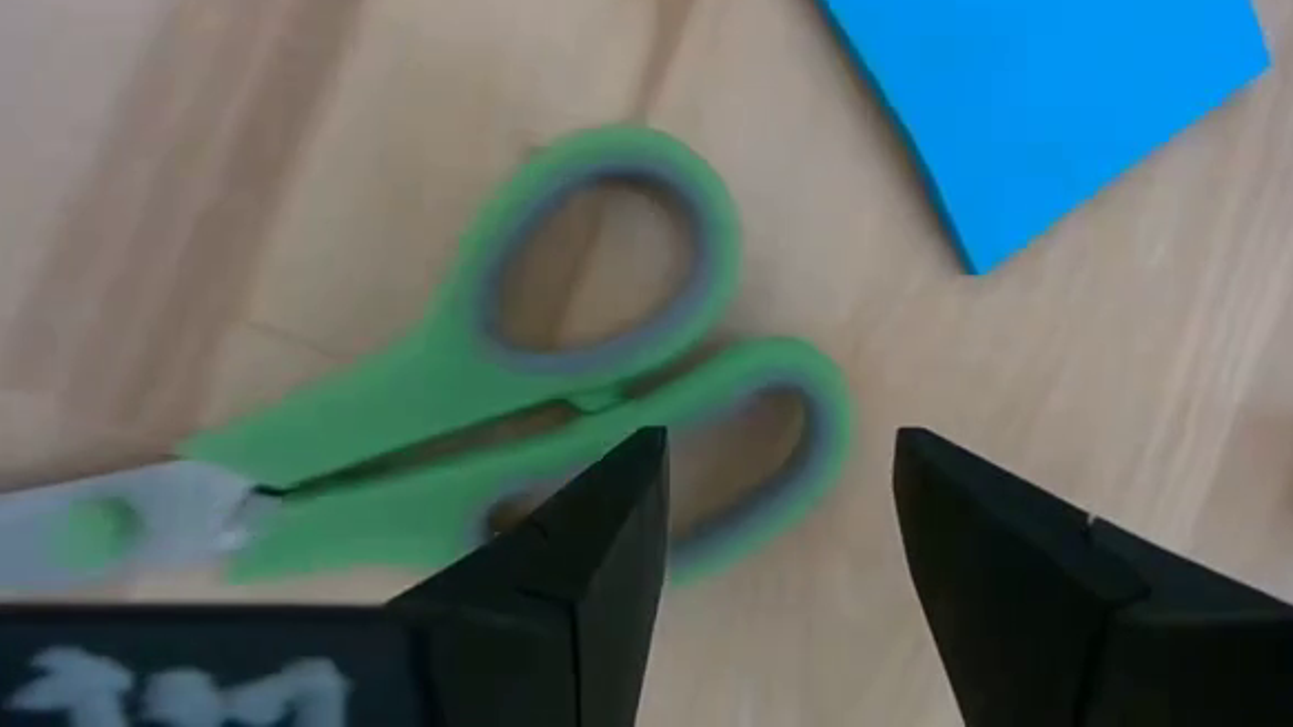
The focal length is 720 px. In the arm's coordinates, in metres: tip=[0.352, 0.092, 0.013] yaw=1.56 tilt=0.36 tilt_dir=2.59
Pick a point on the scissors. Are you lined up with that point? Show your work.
Scissors: pixel (276, 497)
Where the gripper would land: (746, 428)
Error right in the image ~ -0.075 m
Error up in the image ~ -0.006 m
Image right, in the arm's axes = (cos(yaw), sin(yaw)) = (cos(1.56), sin(1.56)) = (0.011, 1.000)
Image up, in the arm's axes = (-sin(yaw), cos(yaw)) = (-1.000, 0.011)
Move = error right * image right + error up * image up = -0.075 * (0.011, 1.000) + (-0.006) * (-1.000, 0.011) = (0.005, -0.075) m
Target = tip + move = (0.352, 0.092) + (0.005, -0.075) = (0.357, 0.017) m
Distance to move = sqrt(0.005**2 + (-0.075)**2) = 0.075 m
Lined up (within 0.02 m)? 0.075 >= 0.02, so no
